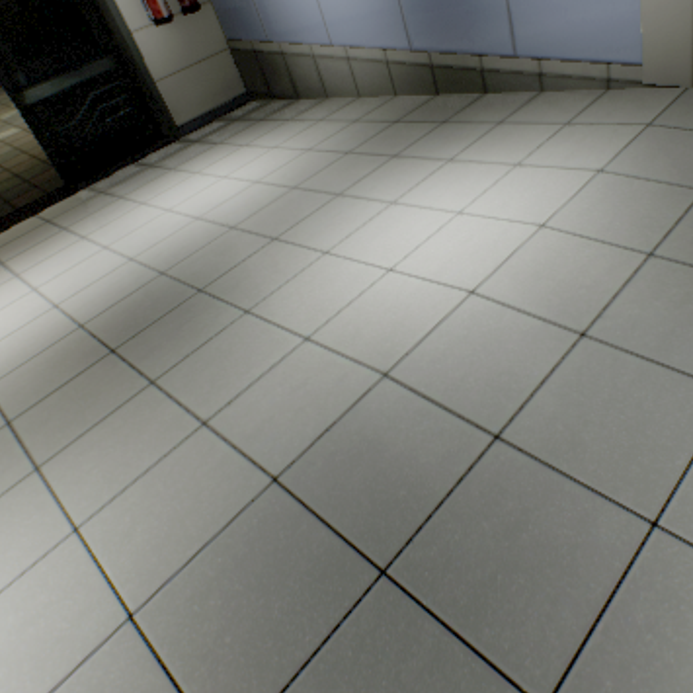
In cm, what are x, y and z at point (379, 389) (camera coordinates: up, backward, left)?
(-13, -223, -13)

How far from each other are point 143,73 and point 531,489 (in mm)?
5879

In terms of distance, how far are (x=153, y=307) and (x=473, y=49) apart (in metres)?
2.74

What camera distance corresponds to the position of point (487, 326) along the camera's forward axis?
2272mm

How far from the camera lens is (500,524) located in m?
1.73

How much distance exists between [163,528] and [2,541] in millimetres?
656

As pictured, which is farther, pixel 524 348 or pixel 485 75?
pixel 485 75

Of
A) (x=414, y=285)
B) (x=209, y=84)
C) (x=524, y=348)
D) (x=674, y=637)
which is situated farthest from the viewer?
(x=209, y=84)

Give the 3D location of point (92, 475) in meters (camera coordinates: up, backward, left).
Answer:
(-0.43, -2.51, 0.89)

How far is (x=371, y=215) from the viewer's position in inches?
132

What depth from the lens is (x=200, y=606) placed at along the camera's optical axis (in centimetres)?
188

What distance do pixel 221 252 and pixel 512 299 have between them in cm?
197

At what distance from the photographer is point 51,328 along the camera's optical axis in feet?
12.3

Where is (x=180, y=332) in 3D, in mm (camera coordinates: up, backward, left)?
(92, -3126, 764)

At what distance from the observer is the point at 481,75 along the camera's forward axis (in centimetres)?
417

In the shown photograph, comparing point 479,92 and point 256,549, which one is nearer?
point 256,549

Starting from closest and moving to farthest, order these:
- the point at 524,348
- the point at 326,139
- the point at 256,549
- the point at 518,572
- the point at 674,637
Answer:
the point at 674,637 → the point at 518,572 → the point at 256,549 → the point at 524,348 → the point at 326,139

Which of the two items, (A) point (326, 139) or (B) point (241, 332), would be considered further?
(A) point (326, 139)

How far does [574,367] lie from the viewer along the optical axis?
6.58 ft

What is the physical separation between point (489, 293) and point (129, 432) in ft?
4.89

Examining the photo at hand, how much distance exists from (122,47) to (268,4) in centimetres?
156

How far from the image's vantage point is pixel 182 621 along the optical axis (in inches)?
73.4

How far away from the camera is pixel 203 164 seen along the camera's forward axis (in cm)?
541
